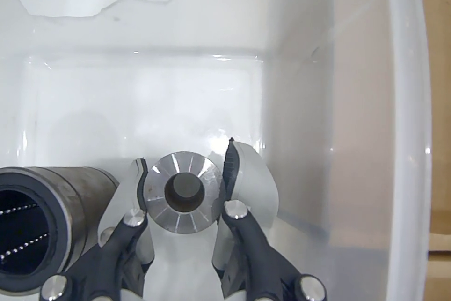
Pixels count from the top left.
How far should the jaws open to grab the silver cylinder? Answer in a sentence.
I'd say 3.8 centimeters.
From this vantage point, how far off is the silver cylinder? Tell me briefly.
Approximately 10.7 centimeters.
need distance the silver cylinder at (x=183, y=193) to the dark tube at (x=18, y=227)
Tell me briefly.
8.5 centimeters
